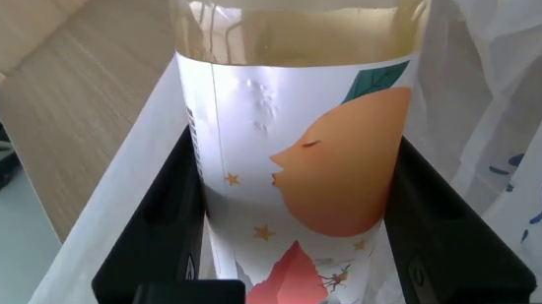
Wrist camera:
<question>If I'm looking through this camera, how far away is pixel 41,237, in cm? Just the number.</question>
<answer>128</answer>
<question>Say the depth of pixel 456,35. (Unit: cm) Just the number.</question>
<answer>21</answer>
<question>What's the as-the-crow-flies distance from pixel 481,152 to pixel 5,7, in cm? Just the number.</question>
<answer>53</answer>
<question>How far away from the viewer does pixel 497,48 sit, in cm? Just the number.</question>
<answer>20</answer>
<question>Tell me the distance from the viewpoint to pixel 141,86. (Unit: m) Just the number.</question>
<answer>0.32</answer>
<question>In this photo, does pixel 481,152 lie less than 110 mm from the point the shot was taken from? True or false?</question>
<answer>False.</answer>
